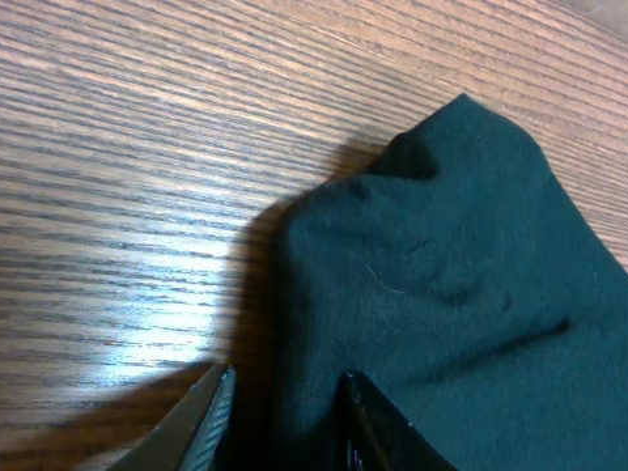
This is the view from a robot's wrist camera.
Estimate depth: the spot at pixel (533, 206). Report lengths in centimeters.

16.4 cm

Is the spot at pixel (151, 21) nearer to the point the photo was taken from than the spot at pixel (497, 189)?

yes

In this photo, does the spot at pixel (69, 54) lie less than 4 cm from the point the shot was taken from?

no

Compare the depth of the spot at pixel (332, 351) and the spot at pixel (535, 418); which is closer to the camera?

the spot at pixel (332, 351)

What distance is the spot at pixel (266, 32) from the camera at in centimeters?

12.6 cm

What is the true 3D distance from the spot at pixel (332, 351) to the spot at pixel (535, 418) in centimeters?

8.5 cm

